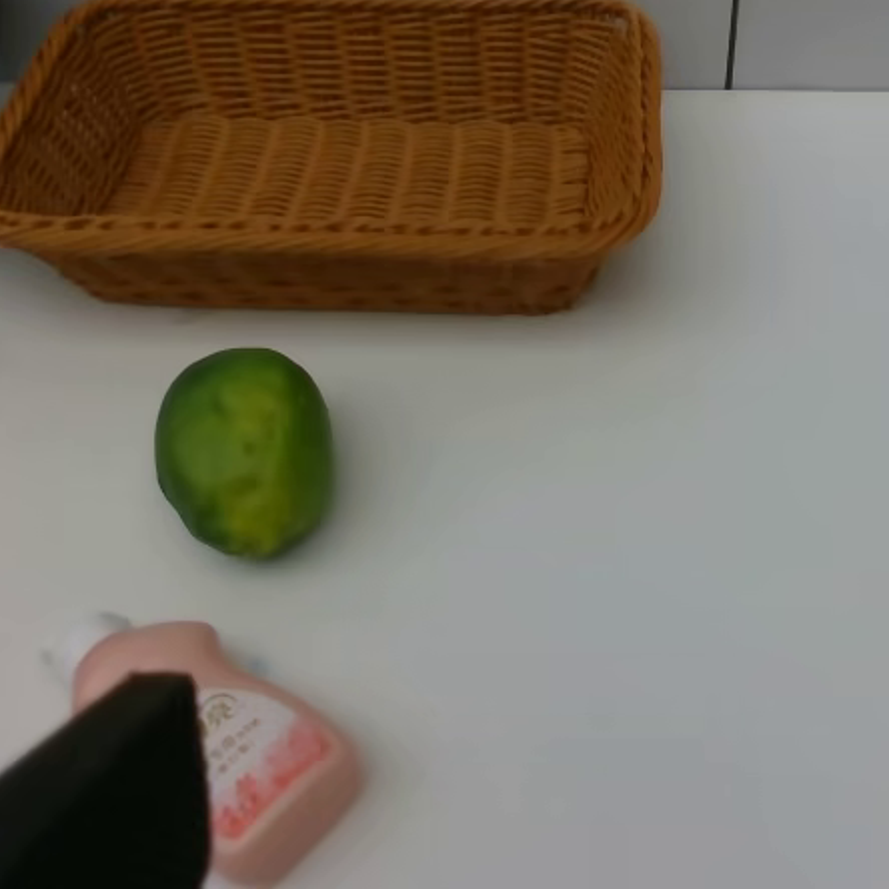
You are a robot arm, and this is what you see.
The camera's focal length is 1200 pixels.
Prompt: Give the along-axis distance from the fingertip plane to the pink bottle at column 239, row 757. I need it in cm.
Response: Around 18.2 cm forward.

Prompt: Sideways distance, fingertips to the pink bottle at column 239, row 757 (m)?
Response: About 0.099 m left, I think.

